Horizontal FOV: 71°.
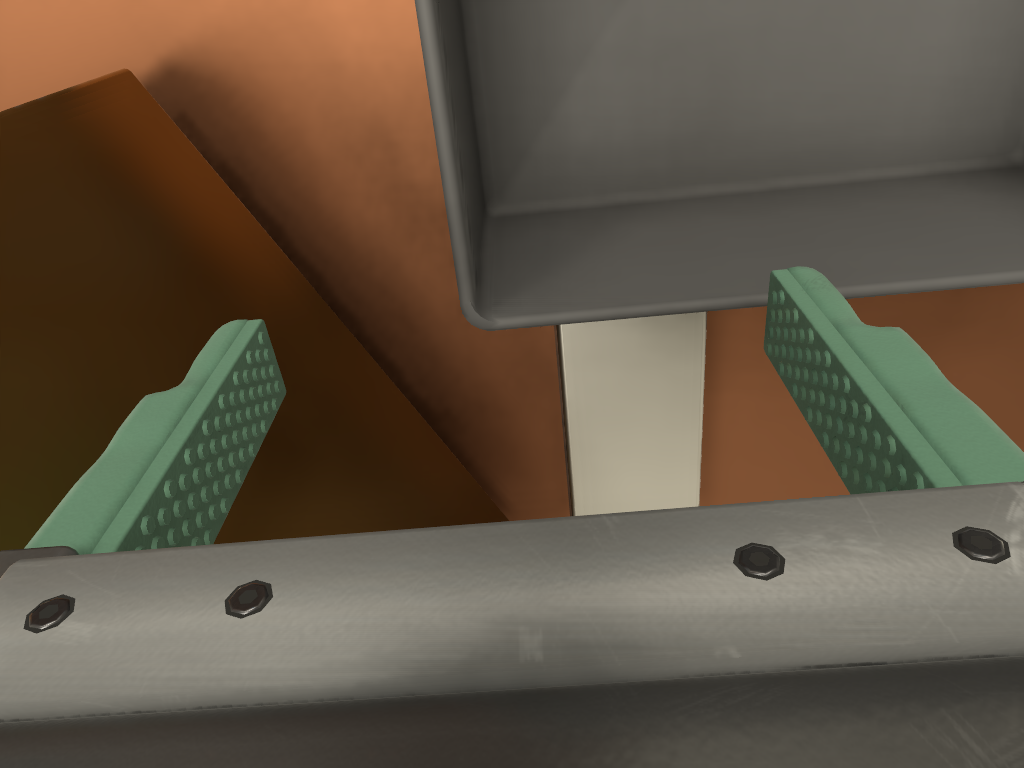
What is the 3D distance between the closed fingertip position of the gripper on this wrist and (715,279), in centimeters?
6.9

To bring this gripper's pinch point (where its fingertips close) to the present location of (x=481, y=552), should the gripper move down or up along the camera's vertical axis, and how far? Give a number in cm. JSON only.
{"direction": "down", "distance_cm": 2.9}

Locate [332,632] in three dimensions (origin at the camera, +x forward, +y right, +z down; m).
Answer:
(0.068, -0.017, 0.023)

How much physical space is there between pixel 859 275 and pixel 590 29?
0.12 meters

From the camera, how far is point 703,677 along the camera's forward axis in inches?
2.42

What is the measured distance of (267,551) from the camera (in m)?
0.08

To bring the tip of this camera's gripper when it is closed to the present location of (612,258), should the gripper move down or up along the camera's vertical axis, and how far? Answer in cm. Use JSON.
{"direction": "up", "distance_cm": 2.7}

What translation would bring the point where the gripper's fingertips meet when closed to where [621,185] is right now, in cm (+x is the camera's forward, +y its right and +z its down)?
(9.7, 3.8, -6.0)

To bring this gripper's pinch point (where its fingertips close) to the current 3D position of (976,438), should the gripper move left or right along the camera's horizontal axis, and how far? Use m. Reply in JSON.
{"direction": "right", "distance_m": 0.063}

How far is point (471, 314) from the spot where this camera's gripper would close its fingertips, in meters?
0.03

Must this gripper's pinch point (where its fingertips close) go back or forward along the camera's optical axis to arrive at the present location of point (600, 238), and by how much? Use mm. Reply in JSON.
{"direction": "forward", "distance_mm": 72}

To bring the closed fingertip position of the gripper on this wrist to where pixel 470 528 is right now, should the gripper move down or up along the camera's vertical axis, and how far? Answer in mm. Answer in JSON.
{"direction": "down", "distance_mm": 27}

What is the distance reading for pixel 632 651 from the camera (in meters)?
0.06

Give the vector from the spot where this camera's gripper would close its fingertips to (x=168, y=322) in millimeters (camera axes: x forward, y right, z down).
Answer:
(21, -88, -4)

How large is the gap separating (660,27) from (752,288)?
0.324 ft

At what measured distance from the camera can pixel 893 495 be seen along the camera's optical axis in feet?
0.25

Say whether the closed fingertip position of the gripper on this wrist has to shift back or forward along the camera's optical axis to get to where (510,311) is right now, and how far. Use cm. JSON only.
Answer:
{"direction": "forward", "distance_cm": 3.3}

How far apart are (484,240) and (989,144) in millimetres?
180

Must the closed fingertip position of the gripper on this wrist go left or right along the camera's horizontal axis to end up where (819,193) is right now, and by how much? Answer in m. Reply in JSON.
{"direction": "right", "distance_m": 0.106}

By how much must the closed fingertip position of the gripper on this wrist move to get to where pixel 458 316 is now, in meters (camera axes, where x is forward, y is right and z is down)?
(0.130, -0.023, -0.016)
